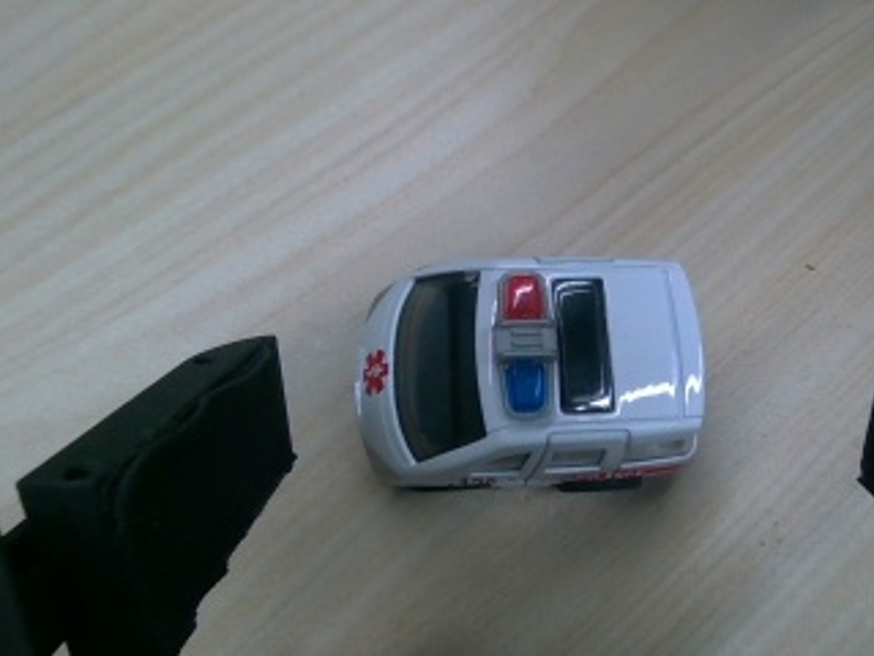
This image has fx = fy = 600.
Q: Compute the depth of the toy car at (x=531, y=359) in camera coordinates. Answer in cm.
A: The estimated depth of the toy car at (x=531, y=359) from the camera is 10.3 cm.
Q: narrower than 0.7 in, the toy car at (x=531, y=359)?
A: No
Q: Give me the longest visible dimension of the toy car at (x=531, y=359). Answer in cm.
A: The real-world length of the toy car at (x=531, y=359) comes to approximately 6.2 cm.
